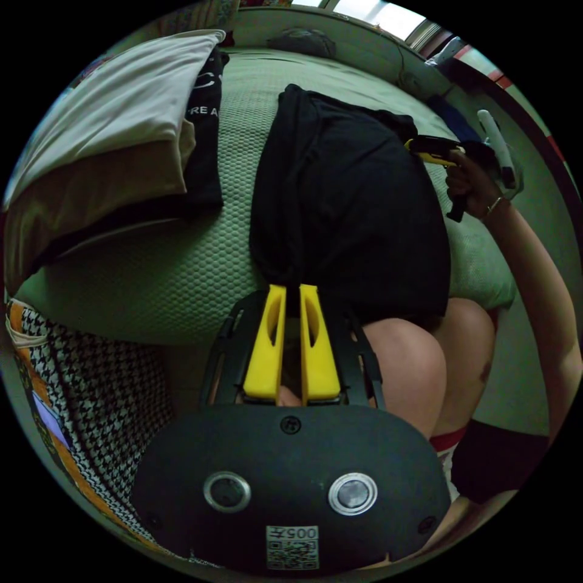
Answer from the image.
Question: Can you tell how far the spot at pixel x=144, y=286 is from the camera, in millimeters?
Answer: 176

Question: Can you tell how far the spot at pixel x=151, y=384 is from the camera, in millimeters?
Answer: 465

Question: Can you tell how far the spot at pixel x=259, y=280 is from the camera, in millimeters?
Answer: 208

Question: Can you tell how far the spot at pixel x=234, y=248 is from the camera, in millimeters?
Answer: 199

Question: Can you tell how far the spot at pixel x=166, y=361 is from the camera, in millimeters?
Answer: 619

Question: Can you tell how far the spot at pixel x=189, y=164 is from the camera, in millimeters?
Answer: 135

